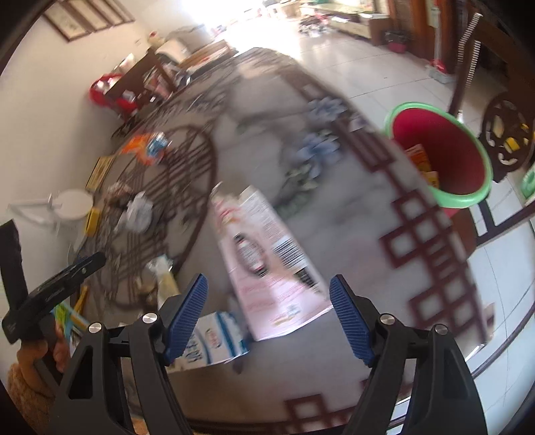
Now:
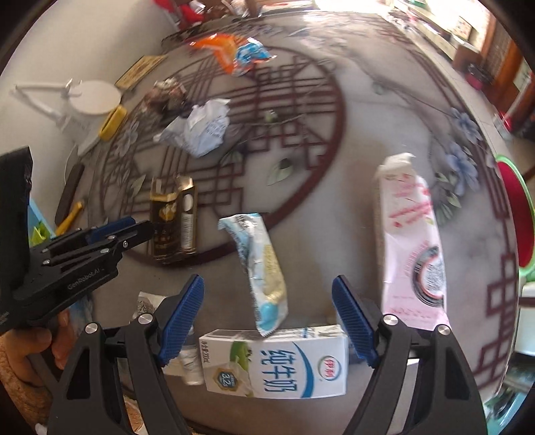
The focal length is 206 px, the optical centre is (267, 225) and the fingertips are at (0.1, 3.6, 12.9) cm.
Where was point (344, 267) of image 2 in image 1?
[220, 274]
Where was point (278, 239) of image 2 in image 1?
[187, 268]
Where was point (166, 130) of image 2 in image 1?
[119, 222]
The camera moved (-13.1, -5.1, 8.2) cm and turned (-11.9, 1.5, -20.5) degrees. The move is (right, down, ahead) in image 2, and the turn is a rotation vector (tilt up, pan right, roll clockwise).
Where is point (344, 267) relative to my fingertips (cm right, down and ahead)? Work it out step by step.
Match in image 1: (220, 274)
Lens distortion: small
Corrected for the turn = (220, 274) rotated by (11.9, -1.5, 20.5) degrees = (209, 211)
Disparity in x = 209 - 344 = -135 px
Pixels from centre = 209 - 267 = -58 px
Depth = (focal length · move right - pixels from centre · move ahead) / disparity = (206 · (-13.1) - (-58) · 8.2) / (-135) = (-2698.6 - (-475.6)) / (-135) = -2223 / (-135) = 16.5 cm
Right of the camera ≈ 6.5 cm
Down from the camera ≈ 3.6 cm
From the fingertips = (right, down, depth) - fingertips = (6.5, 3.6, 16.5) - (0.1, 3.6, 12.9) = (6.4, 0.0, 3.6) cm
Is that point where the fingertips would close? no
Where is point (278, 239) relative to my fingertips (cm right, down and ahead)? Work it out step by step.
Match in image 1: (187, 268)
Lens distortion: too large to triangulate
Depth ≈ 18.4 cm
Right of the camera = (x - centre x) · depth / focal length = (278 - 267) · 18.4 / 206 = 1.0 cm
Down from the camera = (y - centre y) · depth / focal length = (239 - 225) · 18.4 / 206 = 1.3 cm
From the fingertips = (right, down, depth) - fingertips = (1.0, 1.3, 18.4) - (0.1, 3.6, 12.9) = (0.9, -2.3, 5.5) cm
Is that point where the fingertips would close? no
